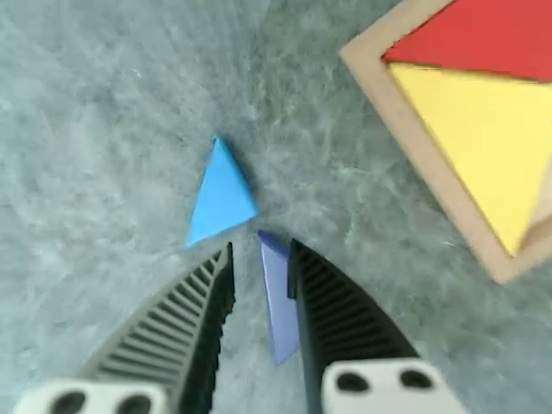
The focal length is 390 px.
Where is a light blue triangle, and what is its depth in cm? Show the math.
Position in the image: (222, 194)
Edge pixels: (198, 190), (256, 205)
Apparent size = sqrt((256 - 198)**2 + (205 - 190)**2) = 60 px
Actual size ~ 2.5 cm
Depth = focal length * actual size / apparent size = 390 * 2.5 / 60 = 16.2 cm
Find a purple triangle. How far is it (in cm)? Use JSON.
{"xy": [278, 302], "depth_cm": 17.3}
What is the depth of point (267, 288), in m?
0.17
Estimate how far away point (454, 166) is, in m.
0.15
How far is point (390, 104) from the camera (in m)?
0.15
